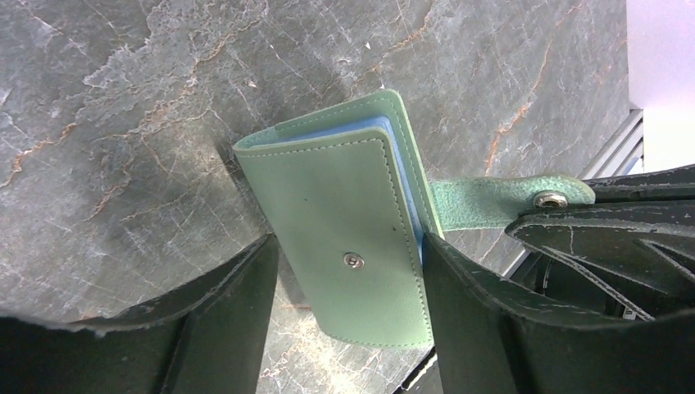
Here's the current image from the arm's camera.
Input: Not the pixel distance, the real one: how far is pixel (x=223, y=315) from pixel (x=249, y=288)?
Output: Approximately 2.1 centimeters.
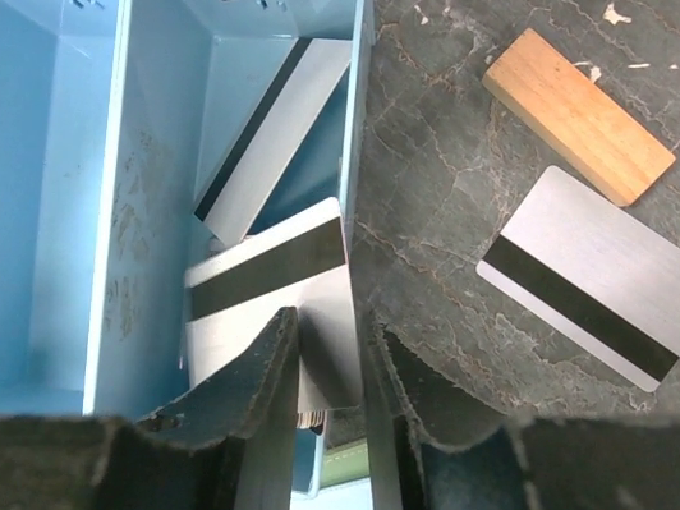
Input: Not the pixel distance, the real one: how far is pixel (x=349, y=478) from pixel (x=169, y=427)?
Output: Approximately 14.7 centimeters.
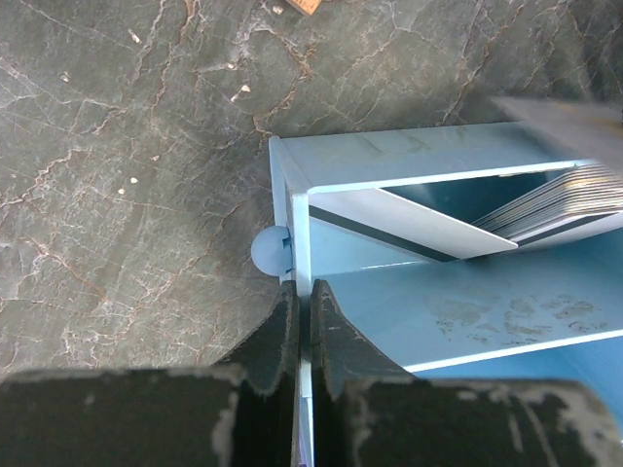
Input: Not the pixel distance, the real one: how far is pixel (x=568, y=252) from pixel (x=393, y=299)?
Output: Approximately 10.1 centimeters.
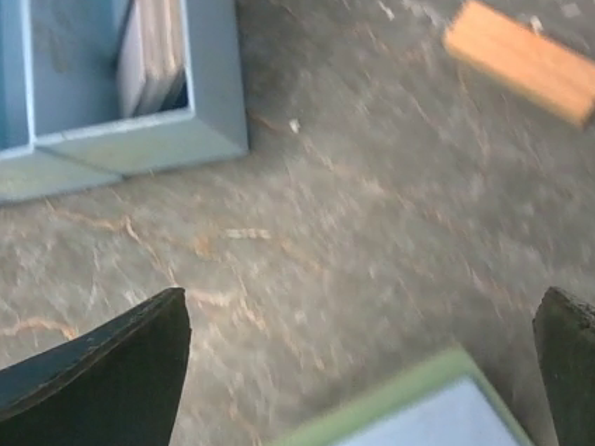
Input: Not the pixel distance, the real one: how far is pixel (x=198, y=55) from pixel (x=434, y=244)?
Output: Approximately 13.5 centimeters.
